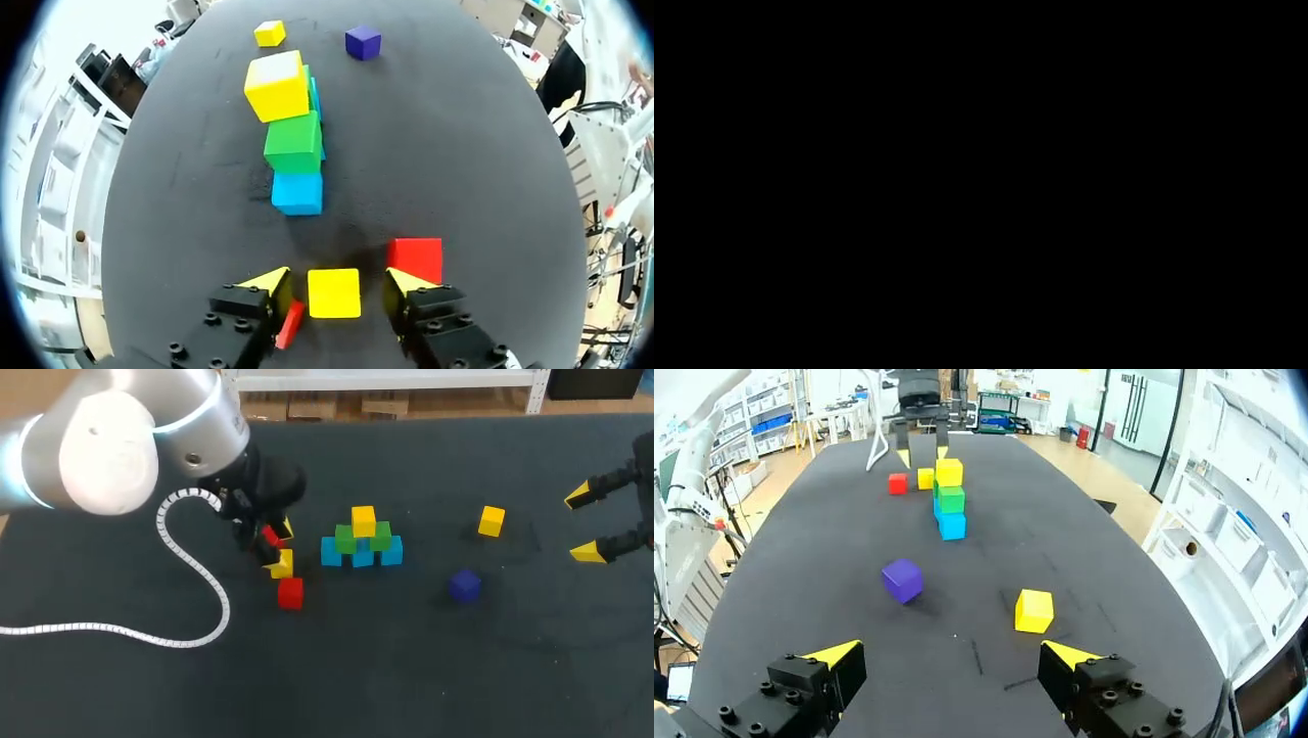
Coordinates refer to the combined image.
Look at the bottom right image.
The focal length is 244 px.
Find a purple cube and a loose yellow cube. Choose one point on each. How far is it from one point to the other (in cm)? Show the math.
Purple cube: at (902, 579), depth ≈ 22.6 cm
Loose yellow cube: at (1033, 611), depth ≈ 20.7 cm
Difference in the image plane ≈ 12.4 cm
Depth difference = 22.6 - 20.7 = 1.9 cm
Total distance = sqrt(difference in the image plane^2 + depth difference^2) = sqrt(12.4^2 + 1.9^2) = 12.5 cm
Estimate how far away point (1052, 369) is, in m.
3.268
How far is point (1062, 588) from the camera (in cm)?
26.6
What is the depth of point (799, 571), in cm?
26.2
